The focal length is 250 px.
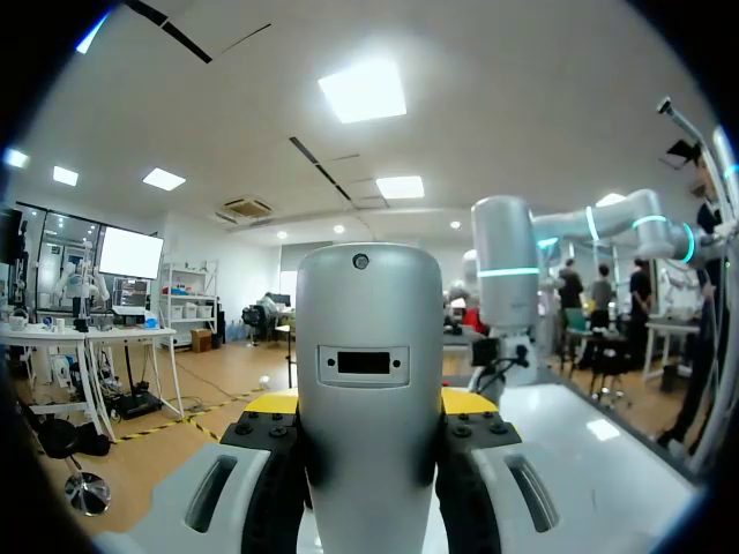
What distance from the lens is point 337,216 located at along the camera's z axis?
419.6 cm

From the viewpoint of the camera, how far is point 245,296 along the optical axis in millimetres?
5010

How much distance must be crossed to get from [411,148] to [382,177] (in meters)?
0.74

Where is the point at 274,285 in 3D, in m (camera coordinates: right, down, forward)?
(-2.557, -0.005, 5.818)

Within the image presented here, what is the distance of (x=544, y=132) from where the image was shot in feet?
5.35

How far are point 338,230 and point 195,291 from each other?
3.19 metres

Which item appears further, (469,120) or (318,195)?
(318,195)

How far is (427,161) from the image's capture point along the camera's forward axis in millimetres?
2571

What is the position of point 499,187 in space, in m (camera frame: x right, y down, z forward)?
(1.764, -1.403, 2.968)

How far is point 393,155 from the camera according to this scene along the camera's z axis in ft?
8.19

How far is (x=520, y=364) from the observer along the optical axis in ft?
0.94

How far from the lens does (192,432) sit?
1169 mm

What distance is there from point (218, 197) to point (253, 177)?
98.1 cm

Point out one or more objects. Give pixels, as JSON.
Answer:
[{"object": "inspection probe", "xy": [371, 323]}]

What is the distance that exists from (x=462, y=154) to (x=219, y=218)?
4385 mm

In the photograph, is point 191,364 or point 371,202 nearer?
point 191,364

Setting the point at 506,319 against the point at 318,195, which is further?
the point at 318,195

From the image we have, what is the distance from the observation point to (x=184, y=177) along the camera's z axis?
233.1cm
